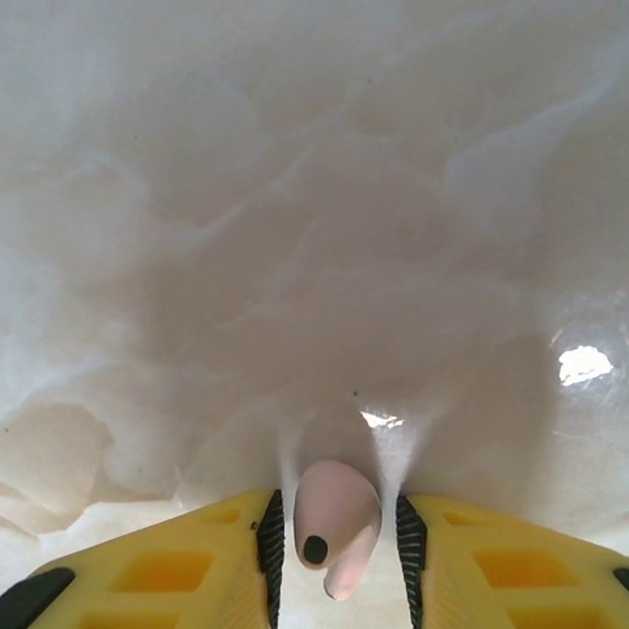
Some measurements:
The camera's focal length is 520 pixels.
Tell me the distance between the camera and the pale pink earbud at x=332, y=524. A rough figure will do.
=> About 8cm.
